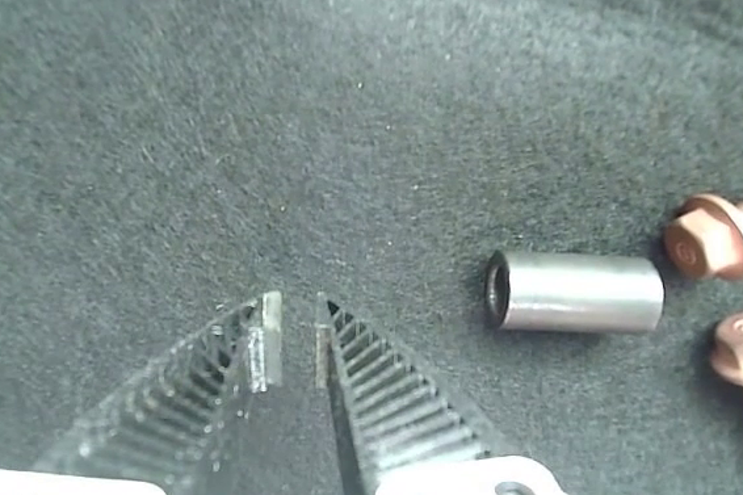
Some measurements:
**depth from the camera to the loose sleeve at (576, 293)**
11.8 cm

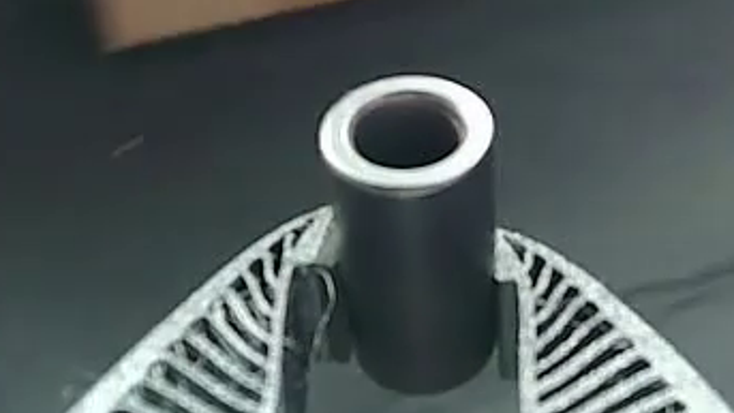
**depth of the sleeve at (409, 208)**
10.5 cm

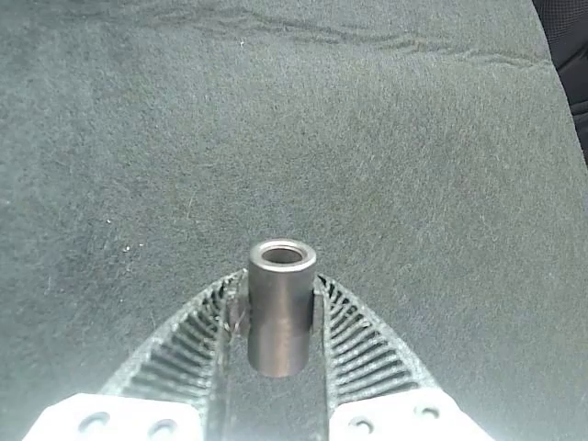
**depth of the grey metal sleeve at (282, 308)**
11.7 cm

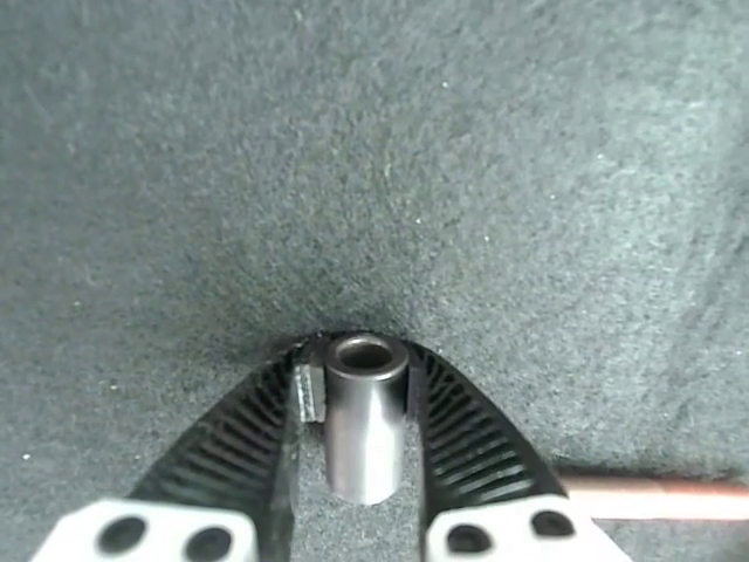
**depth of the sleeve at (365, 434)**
11.8 cm

